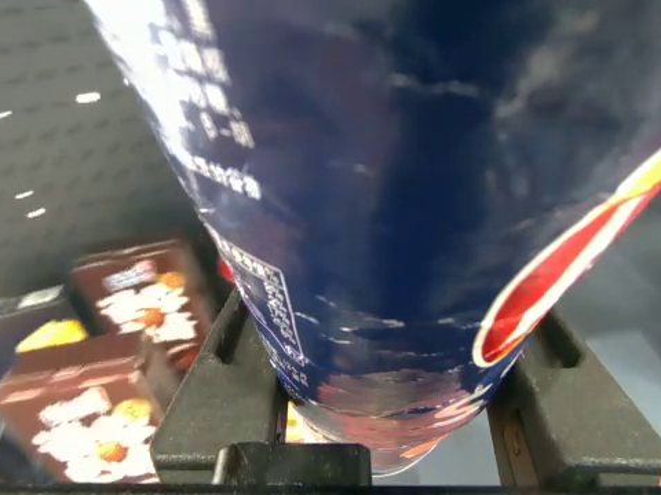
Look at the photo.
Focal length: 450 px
[request] Check whether the distance from the camera to pixel (2, 363) is below 20 centimetres.
[reply] no
[request] How far back from the lens is pixel (35, 99) (cm)?
[reply] The camera is 39.1 centimetres from pixel (35, 99).
[request] How much distance separates the camera from pixel (120, 132) (cm)?
[reply] It's 41.6 centimetres away.
[request] Report the depth value at pixel (26, 95). Measure in cm.
[reply] Estimated at 38.8 centimetres.
[request] Camera-to-pixel (150, 202) range (cm)?
[reply] 45.8 centimetres, roughly.
[request] In this picture, how far from the camera is pixel (602, 475) (cm)?
[reply] Maybe 6.6 centimetres.
[request] How far back from the lens is pixel (138, 253) (cm)?
[reply] Its depth is about 38.0 centimetres.
